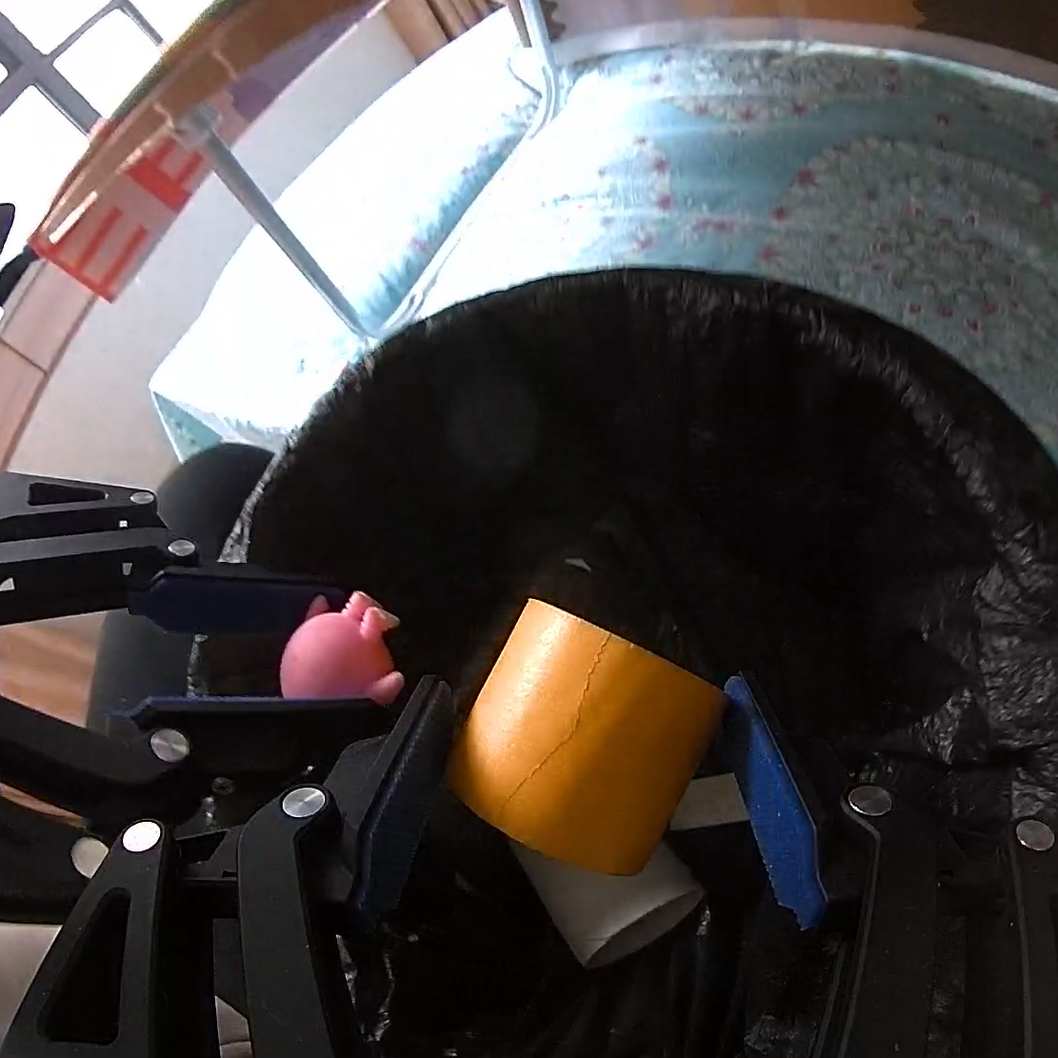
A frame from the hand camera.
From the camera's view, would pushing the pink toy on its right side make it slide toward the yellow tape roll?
No
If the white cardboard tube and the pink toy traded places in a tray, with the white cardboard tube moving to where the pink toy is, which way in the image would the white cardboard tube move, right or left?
Left
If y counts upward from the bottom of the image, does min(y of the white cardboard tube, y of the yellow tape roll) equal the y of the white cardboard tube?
Yes
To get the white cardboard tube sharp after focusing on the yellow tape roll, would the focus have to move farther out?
Yes
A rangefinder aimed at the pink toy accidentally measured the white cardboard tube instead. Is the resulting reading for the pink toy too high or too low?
Too high
